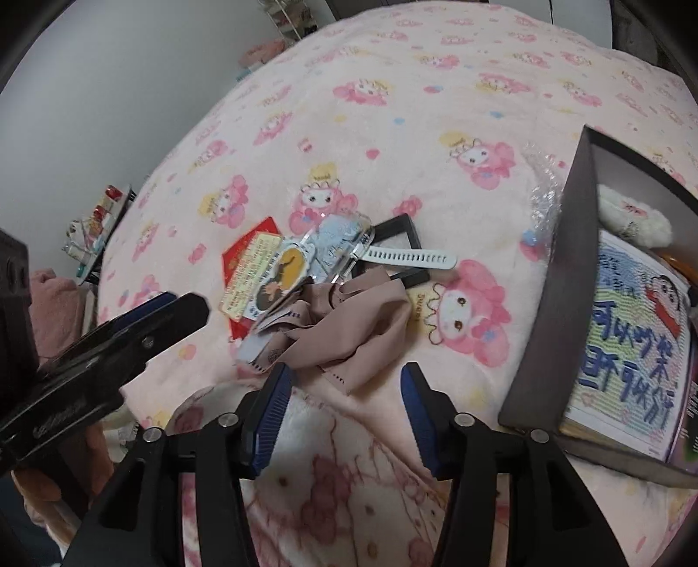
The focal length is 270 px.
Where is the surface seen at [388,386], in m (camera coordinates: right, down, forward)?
(0.033, 0.067, 0.196)

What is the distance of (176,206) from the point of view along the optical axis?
0.383 metres

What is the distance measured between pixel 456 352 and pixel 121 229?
2.499 feet

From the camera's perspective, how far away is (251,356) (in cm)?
18.6

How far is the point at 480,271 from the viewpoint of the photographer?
20.4cm

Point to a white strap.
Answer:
(410,260)

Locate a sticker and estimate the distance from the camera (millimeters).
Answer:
(284, 266), 264 millimeters

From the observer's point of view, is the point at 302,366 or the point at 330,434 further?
the point at 302,366

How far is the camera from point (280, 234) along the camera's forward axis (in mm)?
290

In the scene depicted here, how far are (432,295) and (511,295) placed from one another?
6.7 cm

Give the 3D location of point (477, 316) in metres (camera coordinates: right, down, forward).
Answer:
(0.103, 0.014, 0.193)

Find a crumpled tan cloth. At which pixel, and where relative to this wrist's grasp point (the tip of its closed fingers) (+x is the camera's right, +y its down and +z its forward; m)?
[349, 323], offset (0.002, -0.019, 0.057)

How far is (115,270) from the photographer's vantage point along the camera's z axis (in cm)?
39.8

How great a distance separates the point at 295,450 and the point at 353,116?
1.240 ft

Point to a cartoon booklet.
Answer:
[633,349]

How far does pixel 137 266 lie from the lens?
0.357 m

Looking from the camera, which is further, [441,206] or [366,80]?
[366,80]

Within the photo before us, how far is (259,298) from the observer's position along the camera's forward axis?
10.31 inches

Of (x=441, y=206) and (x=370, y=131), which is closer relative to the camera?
(x=441, y=206)

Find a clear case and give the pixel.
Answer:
(345, 244)

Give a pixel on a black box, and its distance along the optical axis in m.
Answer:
(550,314), 0.143 m

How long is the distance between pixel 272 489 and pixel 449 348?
0.512 ft

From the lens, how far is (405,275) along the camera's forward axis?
0.218 metres
